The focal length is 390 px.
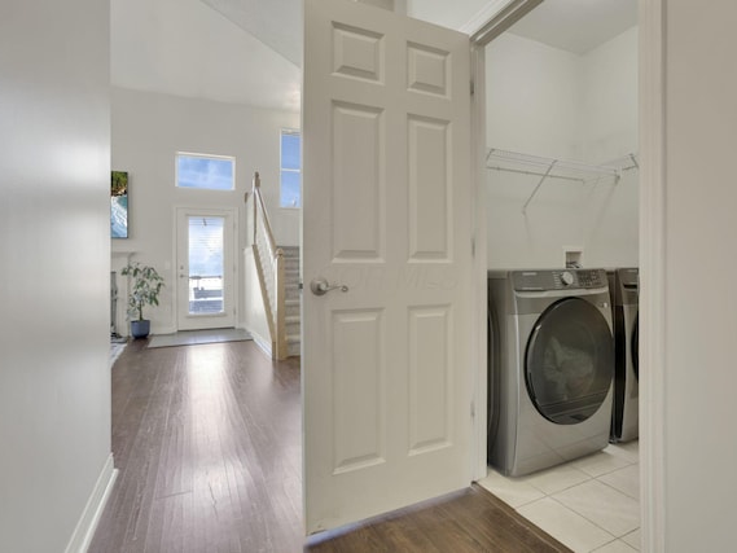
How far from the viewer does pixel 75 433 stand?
1.39 metres

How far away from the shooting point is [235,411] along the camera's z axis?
283 cm

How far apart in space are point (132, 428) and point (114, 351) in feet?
9.46

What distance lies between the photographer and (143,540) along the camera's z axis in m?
1.46

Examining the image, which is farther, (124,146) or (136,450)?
(124,146)

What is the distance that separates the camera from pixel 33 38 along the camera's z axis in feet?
3.55

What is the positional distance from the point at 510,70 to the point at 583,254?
59.7 inches

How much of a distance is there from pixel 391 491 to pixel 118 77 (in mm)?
6843

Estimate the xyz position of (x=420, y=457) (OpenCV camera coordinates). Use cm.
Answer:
(22, 78, 166)

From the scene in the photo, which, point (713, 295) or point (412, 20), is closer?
point (713, 295)

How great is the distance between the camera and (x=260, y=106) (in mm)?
6775

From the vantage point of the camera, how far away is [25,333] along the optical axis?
40.4 inches

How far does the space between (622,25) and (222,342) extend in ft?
18.0

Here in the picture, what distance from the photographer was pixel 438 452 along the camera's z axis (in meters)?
1.70

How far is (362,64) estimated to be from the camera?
5.03ft

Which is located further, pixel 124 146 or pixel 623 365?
pixel 124 146

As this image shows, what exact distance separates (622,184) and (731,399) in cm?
254

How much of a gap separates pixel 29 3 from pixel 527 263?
2840 mm

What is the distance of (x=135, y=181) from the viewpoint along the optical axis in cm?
615

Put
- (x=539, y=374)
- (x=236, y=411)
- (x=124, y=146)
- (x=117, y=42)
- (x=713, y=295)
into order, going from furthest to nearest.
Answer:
(x=124, y=146)
(x=117, y=42)
(x=236, y=411)
(x=539, y=374)
(x=713, y=295)

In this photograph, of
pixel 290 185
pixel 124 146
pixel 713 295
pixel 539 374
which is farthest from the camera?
pixel 290 185

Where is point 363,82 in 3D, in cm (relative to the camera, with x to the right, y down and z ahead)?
(-2, -77, 153)

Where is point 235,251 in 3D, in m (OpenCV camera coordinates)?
(-2.29, -0.42, 6.71)
